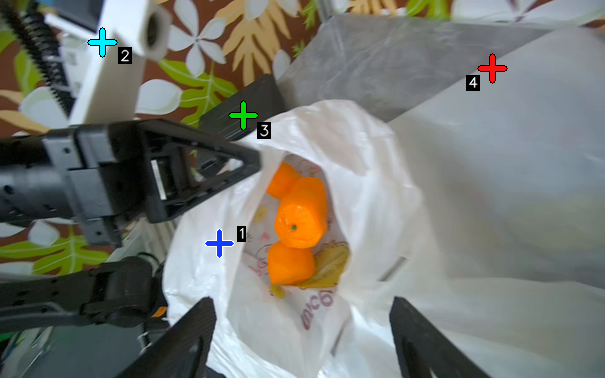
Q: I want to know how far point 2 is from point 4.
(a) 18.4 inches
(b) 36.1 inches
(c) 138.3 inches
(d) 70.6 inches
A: a
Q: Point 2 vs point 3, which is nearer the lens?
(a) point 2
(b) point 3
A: a
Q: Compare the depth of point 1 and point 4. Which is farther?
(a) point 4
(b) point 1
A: a
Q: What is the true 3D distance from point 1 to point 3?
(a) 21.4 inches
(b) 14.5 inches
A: b
